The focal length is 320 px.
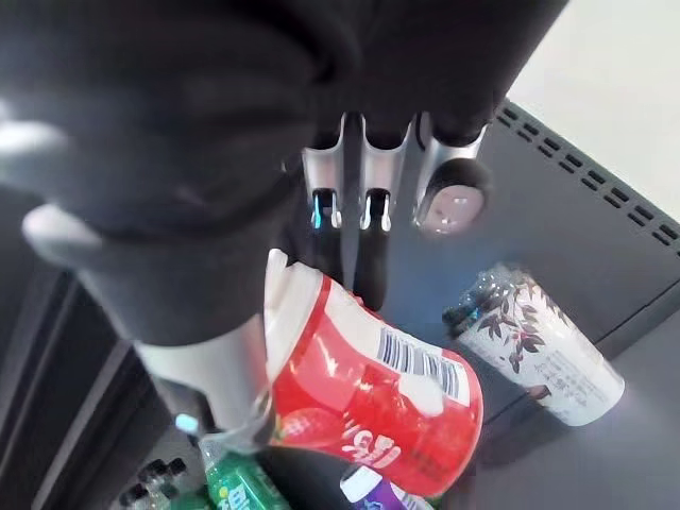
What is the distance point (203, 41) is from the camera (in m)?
0.039

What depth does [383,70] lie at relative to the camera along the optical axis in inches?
2.53

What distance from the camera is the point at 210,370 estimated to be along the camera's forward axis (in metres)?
0.068

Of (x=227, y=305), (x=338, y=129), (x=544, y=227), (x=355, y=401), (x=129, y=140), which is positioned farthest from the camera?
(x=544, y=227)

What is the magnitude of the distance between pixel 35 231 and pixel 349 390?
0.265ft

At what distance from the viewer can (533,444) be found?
278mm

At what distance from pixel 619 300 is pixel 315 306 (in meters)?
0.333

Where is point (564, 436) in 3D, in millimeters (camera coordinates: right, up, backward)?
(190, -138, -261)

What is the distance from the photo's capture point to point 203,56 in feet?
0.129

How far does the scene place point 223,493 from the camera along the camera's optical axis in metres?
0.370

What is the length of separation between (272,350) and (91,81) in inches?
2.67

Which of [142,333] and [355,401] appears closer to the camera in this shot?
[142,333]

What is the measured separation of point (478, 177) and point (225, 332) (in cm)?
8.7

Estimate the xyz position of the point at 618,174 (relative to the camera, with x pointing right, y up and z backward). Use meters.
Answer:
(0.275, 0.088, -0.306)

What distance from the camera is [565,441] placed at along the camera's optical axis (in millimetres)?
257

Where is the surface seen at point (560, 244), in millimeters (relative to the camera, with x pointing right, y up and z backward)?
(228, 22, -321)

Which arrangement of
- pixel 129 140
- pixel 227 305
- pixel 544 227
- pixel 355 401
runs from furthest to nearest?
pixel 544 227 → pixel 355 401 → pixel 227 305 → pixel 129 140

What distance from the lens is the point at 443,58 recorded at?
0.063 m

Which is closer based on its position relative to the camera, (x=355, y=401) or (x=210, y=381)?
(x=210, y=381)

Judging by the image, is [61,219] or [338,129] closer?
[61,219]

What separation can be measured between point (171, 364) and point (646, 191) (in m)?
0.410

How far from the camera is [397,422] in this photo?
10.3 centimetres

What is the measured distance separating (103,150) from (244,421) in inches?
2.54
